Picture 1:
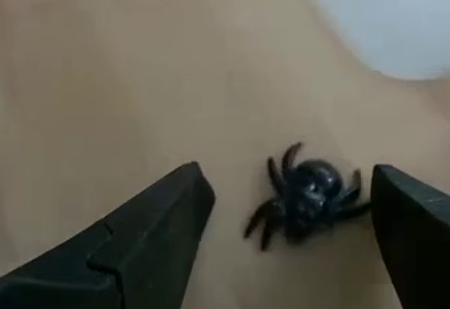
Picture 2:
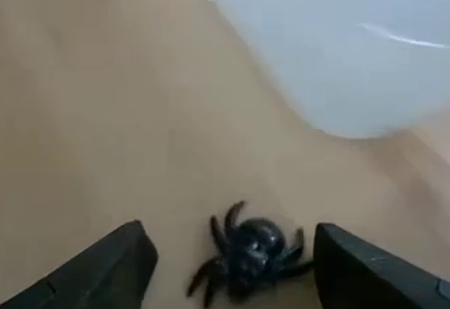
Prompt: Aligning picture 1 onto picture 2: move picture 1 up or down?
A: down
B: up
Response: A

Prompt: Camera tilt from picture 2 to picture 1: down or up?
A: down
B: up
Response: A

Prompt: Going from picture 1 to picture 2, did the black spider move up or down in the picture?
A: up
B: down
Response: B

